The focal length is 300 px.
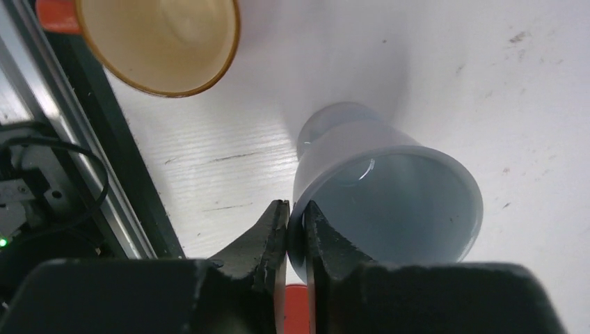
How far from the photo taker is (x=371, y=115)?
205 millimetres

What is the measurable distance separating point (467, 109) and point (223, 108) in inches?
6.62

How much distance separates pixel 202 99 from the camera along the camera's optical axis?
7.65 inches

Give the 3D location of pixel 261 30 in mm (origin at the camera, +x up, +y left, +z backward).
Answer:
(83, 22, -178)

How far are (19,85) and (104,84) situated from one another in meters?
0.049

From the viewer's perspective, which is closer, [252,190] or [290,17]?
[290,17]

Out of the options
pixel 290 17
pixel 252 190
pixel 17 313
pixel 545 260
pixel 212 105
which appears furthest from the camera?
pixel 545 260

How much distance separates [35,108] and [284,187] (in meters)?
0.170

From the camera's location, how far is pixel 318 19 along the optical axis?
17.8 centimetres

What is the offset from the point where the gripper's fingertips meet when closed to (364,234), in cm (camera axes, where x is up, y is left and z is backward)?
(-2.0, -4.0, -2.9)

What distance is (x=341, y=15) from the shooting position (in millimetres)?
178

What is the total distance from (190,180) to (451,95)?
19.3 cm

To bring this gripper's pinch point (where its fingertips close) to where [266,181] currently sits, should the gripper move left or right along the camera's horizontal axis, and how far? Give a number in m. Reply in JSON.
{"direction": "left", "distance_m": 0.022}

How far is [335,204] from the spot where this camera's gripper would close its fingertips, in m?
0.047

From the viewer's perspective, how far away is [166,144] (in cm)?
20.6

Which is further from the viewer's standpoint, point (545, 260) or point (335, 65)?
point (545, 260)

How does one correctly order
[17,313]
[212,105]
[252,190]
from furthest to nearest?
[252,190] → [212,105] → [17,313]

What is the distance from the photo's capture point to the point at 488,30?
0.616ft

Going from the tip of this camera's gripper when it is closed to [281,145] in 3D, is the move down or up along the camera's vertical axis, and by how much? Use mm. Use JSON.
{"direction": "up", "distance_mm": 36}

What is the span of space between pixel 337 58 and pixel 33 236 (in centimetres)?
24.6

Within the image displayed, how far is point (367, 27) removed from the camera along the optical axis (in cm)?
18.2

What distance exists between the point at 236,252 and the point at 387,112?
15.9 cm

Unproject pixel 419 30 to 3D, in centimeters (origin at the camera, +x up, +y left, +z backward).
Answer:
(8.6, -7.5, -18.5)

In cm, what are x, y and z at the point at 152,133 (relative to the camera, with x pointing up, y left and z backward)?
(2.5, 9.8, -20.2)

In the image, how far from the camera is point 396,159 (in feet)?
0.591

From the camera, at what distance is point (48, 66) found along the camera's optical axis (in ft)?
0.586
